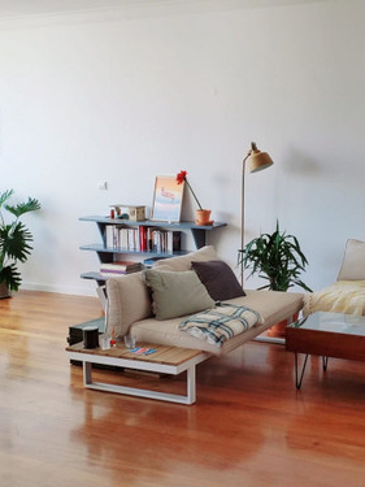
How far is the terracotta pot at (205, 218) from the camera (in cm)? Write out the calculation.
Endpoints: (196, 221), (213, 221)
True size: about 17.0 cm
Size in the image = 213 - 196 = 17 px
Focal length: about 650 px
Distance = focal length * true size / size in the image = 650 * 17.0 / 17 = 650.0 cm
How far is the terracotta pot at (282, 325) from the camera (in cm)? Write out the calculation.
Endpoints: (266, 335), (299, 313)
True size: about 32.6 cm
Size in the image = sqrt((299 - 266)^2 + (335 - 313)^2) = 40 px
Distance = focal length * true size / size in the image = 650 * 32.6 / 40 = 529.8 cm
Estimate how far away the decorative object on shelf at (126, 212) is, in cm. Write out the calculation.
Endpoints: (110, 212), (145, 213)
True size: about 35.9 cm
Size in the image = sqrt((145 - 110)^2 + (213 - 212)^2) = 35 px
Distance = focal length * true size / size in the image = 650 * 35.9 / 35 = 666.7 cm
